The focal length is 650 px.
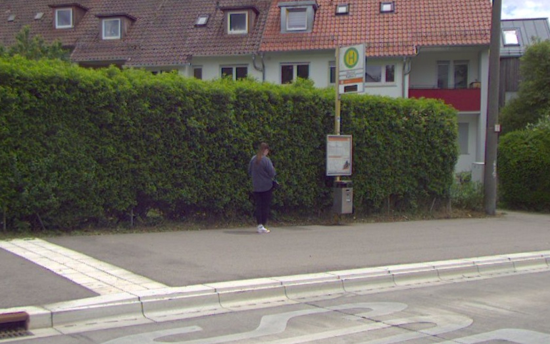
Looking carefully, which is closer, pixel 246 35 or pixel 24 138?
pixel 24 138

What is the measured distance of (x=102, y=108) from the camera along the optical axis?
11.6 meters

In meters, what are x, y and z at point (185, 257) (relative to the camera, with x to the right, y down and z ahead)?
(-1.24, 1.13, 8.89)

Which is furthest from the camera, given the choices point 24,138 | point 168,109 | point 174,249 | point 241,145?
point 241,145

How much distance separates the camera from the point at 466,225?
15.3 meters

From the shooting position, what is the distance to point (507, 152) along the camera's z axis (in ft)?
72.8

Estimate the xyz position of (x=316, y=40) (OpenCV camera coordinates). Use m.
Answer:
(1.81, -5.85, 30.51)

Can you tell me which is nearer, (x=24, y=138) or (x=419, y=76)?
(x=24, y=138)

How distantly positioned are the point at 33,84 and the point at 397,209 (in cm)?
1025

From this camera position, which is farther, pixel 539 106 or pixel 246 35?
pixel 246 35

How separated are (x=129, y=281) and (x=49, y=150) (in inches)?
185

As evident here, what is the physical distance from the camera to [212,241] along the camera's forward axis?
10.5 m

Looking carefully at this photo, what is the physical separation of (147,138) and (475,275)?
6.20 m

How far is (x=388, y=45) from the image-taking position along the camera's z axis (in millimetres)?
29616

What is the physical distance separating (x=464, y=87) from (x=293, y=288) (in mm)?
23829

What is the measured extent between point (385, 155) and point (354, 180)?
118 centimetres

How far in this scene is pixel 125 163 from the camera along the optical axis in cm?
1203

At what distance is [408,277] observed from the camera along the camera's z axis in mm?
9419

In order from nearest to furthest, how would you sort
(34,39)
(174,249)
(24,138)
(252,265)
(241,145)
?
1. (252,265)
2. (174,249)
3. (24,138)
4. (241,145)
5. (34,39)

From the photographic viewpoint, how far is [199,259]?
8.77 m

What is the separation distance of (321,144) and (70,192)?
20.8 ft

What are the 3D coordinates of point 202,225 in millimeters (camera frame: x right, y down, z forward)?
(-1462, 1003, 12736)

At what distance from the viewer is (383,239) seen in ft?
39.4
